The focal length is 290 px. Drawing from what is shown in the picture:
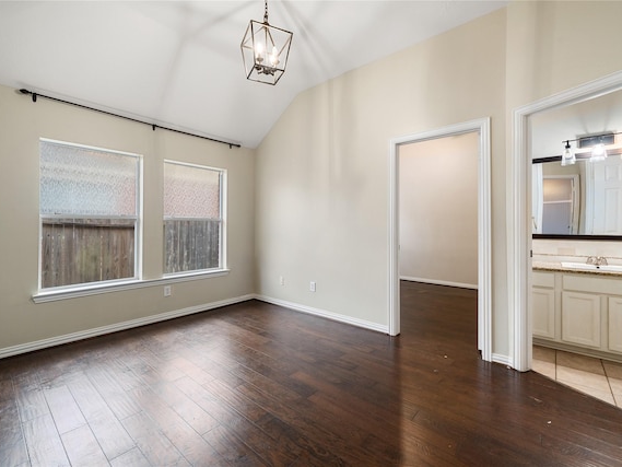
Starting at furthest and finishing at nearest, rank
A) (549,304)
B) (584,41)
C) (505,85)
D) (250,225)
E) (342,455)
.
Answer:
(250,225), (549,304), (505,85), (584,41), (342,455)

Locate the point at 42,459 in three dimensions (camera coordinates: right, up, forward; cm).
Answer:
(-138, -116, 153)

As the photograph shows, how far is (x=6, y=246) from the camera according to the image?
273cm

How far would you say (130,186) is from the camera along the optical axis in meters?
3.56

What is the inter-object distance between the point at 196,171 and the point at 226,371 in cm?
284

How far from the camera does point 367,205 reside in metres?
3.36

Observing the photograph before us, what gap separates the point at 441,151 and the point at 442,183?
648 millimetres

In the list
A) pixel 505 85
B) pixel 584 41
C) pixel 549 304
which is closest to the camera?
pixel 584 41

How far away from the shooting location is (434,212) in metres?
6.04

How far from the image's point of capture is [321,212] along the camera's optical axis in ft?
12.6

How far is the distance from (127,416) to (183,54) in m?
3.28

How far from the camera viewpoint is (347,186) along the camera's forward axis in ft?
11.7

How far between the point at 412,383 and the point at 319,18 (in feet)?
11.0

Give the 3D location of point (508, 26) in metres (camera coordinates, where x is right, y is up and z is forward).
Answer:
(1.65, 1.72, 2.39)

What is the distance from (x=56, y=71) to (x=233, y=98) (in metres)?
1.74

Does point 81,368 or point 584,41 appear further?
point 81,368

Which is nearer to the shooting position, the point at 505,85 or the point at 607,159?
the point at 505,85

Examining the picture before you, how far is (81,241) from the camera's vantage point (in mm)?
3233

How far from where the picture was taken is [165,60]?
10.1 ft

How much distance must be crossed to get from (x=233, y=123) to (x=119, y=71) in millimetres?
1426

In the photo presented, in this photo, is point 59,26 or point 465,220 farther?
point 465,220

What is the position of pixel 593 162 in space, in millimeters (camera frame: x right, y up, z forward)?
(3074, 775, 3123)

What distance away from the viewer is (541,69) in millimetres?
2185
